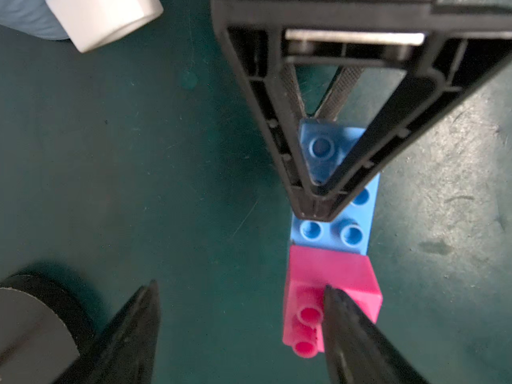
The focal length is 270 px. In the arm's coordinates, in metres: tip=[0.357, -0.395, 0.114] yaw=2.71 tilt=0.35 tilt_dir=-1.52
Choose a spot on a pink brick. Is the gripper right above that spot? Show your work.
Pink brick: pixel (319, 267)
Going straight down, the gripper lands at: (266, 204)
Error right in the image ≈ 0.026 m
Error up in the image ≈ 0.010 m (measured in the arm's xy plane; from this camera angle, the point appears below the landing spot)
Image right, in the arm's axes = (cos(yaw), sin(yaw)) = (cos(2.71), sin(2.71)) = (-0.908, 0.418)
Image up, in the arm's axes = (-sin(yaw), cos(yaw)) = (-0.418, -0.908)
Move = error right × image right + error up × image up = 0.026 × (-0.908, 0.418) + 0.010 × (-0.418, -0.908) = (-0.028, 0.002) m
Target = tip + move = (0.357, -0.395) + (-0.028, 0.002) = (0.329, -0.393) m
Distance to move = √((-0.028)² + 0.002²) = 0.028 m
Lined up (within 0.02 m)? 0.028 ≥ 0.02, so no
